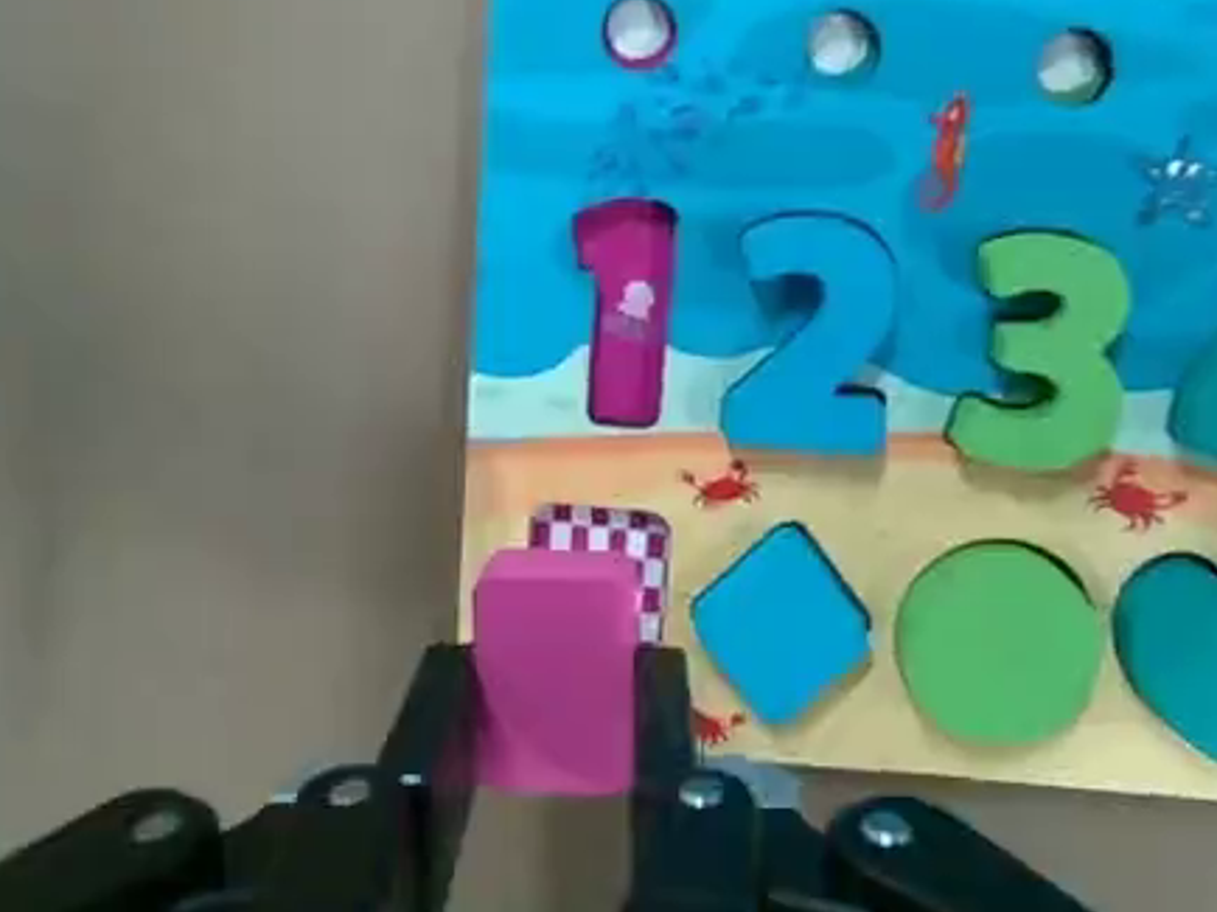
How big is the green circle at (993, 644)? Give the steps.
Physical span ≈ 3.5 cm
Endpoints: (895, 644), (1103, 644)
Span in pixels = 1103 − 895 = 208 px
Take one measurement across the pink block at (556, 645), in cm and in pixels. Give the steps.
Physical span ≈ 3.3 cm
Endpoints: (556, 554), (556, 792)
Span in pixels = 792 − 554 = 238 px
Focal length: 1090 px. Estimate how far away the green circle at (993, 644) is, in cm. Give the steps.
Distance from the camera = focal length × physical span ÷ span in pixels = 1090 × 3.5 ÷ 208 = 18.3 cm
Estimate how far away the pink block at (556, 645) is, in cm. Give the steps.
Distance from the camera = focal length × physical span ÷ span in pixels = 1090 × 3.3 ÷ 238 = 15.1 cm
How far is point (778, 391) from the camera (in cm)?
18.1
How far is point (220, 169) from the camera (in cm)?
18.7
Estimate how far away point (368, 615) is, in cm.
19.9
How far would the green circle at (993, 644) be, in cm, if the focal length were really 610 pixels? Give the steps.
Distance from the camera = focal length × physical span ÷ span in pixels = 610 × 3.5 ÷ 208 = 10.3 cm
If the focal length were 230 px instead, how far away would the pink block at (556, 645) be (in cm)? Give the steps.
Distance from the camera = focal length × physical span ÷ span in pixels = 230 × 3.3 ÷ 238 = 3.2 cm
